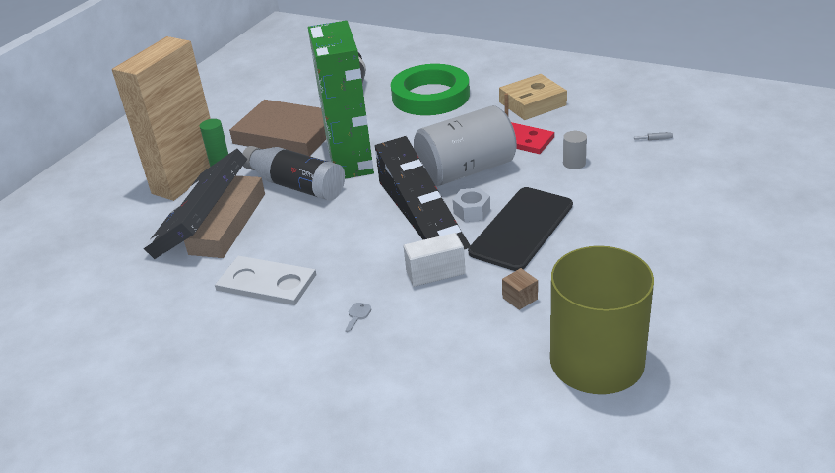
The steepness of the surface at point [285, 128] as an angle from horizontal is 0°.
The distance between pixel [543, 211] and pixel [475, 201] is 84 mm.
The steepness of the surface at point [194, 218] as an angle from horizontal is 55°.
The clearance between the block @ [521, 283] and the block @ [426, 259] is 56 mm.
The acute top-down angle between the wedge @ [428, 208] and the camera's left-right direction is 66°.
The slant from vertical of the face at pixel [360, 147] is 0°.
